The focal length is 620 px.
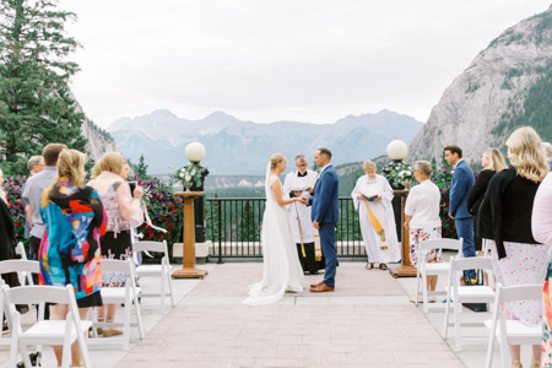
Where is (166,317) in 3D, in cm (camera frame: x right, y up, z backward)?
(-129, -156, -746)

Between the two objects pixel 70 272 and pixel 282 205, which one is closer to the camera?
pixel 70 272

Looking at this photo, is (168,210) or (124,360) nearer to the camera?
(124,360)

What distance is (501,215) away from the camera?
16.6 ft

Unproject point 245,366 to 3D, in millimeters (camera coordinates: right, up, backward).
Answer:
(-254, -1551, -5413)

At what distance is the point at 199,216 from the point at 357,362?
21.9ft

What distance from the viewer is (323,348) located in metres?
5.93

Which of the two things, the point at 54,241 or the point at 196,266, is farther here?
the point at 196,266

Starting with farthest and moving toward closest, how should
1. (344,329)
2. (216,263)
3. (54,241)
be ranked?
(216,263)
(344,329)
(54,241)

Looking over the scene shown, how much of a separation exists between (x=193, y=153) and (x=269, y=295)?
372cm

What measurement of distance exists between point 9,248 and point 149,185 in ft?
17.3

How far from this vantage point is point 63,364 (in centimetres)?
441

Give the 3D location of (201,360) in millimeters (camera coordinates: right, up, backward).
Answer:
(-656, -1557, -5633)

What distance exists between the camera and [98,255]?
5185 mm

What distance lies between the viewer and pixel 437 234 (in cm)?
823

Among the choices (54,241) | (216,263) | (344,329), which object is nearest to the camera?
(54,241)

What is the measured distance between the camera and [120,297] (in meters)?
6.07

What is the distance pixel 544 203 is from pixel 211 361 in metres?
3.43

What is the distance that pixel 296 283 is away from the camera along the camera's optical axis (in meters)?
8.71

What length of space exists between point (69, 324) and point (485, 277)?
5.39m

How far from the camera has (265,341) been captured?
6231 mm

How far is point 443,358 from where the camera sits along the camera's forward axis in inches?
219

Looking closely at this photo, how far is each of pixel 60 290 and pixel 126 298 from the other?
5.38 ft
